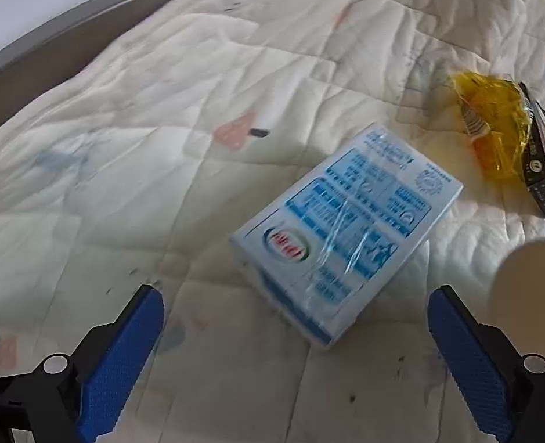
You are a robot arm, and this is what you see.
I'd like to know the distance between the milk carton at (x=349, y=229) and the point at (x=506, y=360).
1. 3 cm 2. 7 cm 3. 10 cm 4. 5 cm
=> 3. 10 cm
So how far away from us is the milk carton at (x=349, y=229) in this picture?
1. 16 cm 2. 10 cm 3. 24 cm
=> 1. 16 cm
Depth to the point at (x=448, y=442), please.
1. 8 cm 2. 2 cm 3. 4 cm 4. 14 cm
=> 4. 14 cm
